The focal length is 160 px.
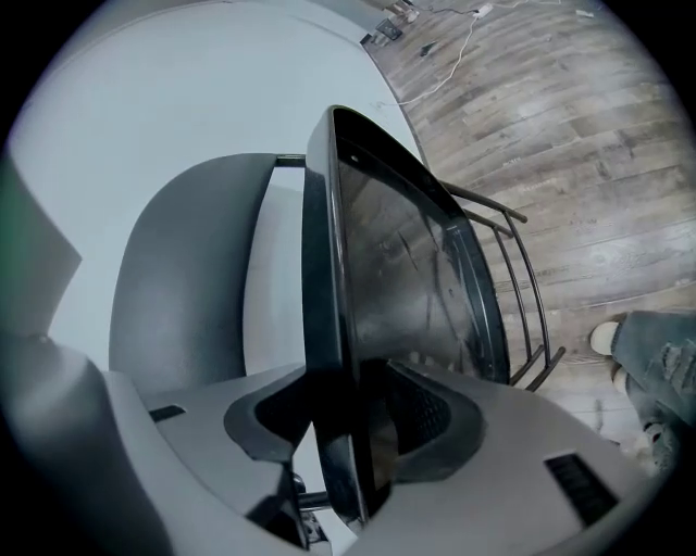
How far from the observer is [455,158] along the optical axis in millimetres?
628

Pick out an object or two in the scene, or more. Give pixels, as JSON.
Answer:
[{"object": "seat", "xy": [402, 292]}, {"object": "backrest", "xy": [179, 283]}]

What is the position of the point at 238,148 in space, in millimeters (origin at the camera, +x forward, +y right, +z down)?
(230, -215, -250)

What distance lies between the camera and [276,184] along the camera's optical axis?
0.871 feet

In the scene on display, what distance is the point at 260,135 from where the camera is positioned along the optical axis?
255 mm

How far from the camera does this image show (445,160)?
67.4 centimetres

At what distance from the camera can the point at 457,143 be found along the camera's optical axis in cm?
59.9

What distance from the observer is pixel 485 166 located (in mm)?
515

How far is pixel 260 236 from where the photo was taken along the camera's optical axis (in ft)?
0.799

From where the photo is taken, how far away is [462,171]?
0.611m
